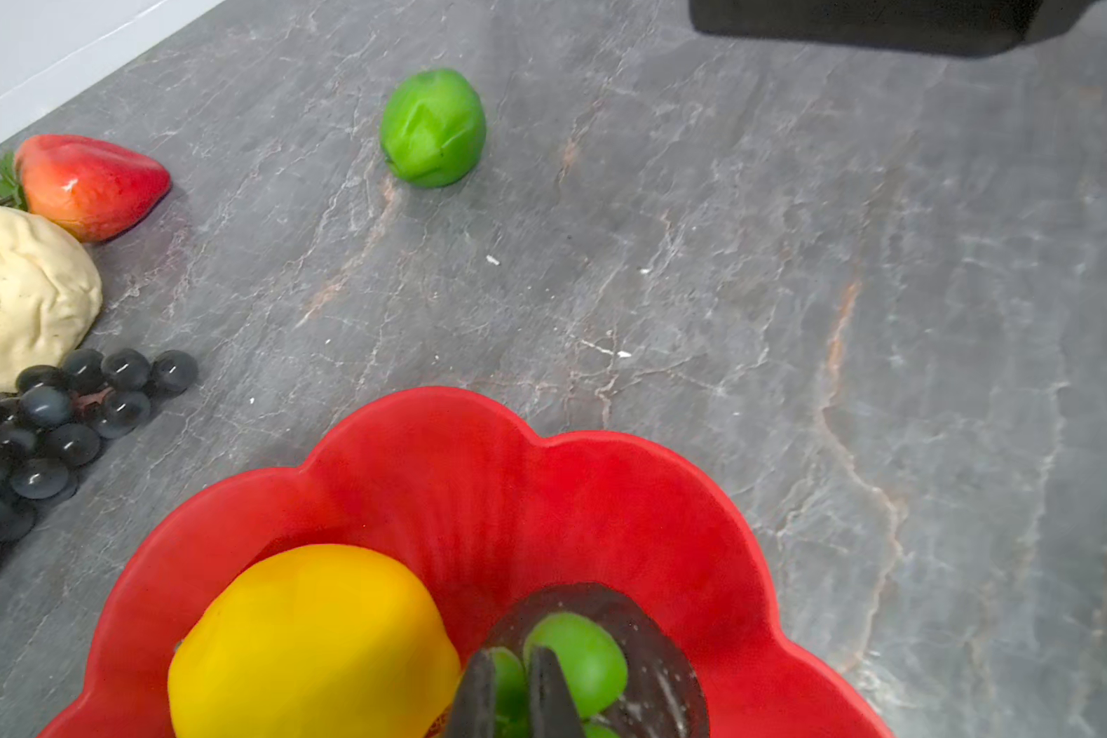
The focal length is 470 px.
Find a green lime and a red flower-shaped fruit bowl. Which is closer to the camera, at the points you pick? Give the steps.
Green lime: at (431, 133), depth ≈ 25.5 cm
Red flower-shaped fruit bowl: at (431, 480), depth ≈ 18.3 cm
Compare the depths: 18.3 < 25.5
Closer: red flower-shaped fruit bowl
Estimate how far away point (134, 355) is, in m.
0.22
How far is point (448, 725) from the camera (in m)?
0.07
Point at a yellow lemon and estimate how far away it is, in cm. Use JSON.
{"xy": [315, 671], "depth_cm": 12.9}
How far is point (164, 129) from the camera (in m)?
0.35
